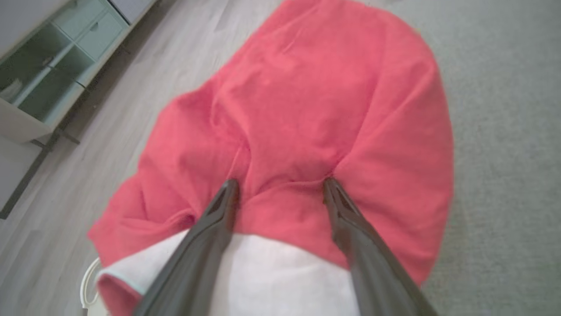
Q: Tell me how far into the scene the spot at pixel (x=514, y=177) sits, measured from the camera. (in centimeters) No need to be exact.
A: ~12 centimeters
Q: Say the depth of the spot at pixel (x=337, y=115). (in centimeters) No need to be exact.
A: ~10 centimeters
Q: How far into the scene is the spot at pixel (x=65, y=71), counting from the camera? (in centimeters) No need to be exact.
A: ~122 centimeters
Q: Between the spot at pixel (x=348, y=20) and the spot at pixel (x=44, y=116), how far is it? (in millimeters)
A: ~1719 millimeters
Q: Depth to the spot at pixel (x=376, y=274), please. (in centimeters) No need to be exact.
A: ~6 centimeters
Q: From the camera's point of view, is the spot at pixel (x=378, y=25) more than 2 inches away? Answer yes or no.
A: yes
